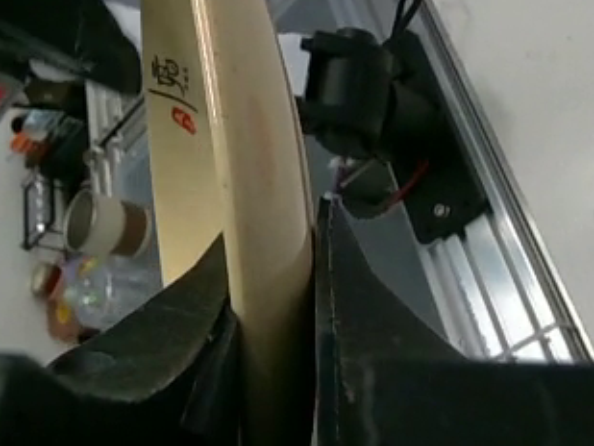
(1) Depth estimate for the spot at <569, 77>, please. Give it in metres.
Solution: Around 0.562 m
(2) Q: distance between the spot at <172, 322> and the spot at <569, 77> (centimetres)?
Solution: Around 53.7 cm
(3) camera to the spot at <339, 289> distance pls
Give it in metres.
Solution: Around 0.100 m
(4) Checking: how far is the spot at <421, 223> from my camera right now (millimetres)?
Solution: Around 634 mm
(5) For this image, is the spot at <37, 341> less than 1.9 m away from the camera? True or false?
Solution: False
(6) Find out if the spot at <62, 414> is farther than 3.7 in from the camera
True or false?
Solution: False
